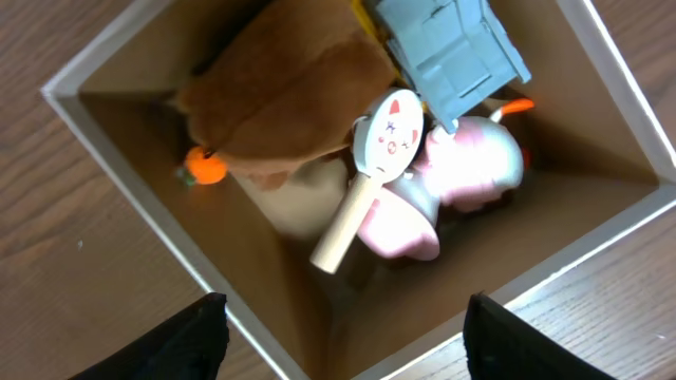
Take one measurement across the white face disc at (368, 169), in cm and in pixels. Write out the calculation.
Physical size: about 9.9 cm
Edge pixels: (315, 265), (412, 91)
Apparent size = sqrt((412 - 315)^2 + (265 - 91)^2) = 199 px
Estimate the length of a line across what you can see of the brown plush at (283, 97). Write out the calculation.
Physical size: about 8.8 cm
Edge pixels: (221, 157), (359, 24)
Apparent size = sqrt((359 - 221)^2 + (157 - 24)^2) = 192 px
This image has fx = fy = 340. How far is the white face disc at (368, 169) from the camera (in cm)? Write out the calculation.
Depth = focal length * physical size / apparent size = 340 * 9.9 / 199 = 16.9 cm
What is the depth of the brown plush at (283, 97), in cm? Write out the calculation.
Depth = focal length * physical size / apparent size = 340 * 8.8 / 192 = 15.6 cm
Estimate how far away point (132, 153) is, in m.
0.160
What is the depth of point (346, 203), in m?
0.177
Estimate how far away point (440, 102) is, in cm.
16.5
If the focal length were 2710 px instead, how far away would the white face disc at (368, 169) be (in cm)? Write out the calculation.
Depth = focal length * physical size / apparent size = 2710 * 9.9 / 199 = 134.8 cm
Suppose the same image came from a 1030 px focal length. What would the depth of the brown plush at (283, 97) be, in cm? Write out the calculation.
Depth = focal length * physical size / apparent size = 1030 * 8.8 / 192 = 47.2 cm
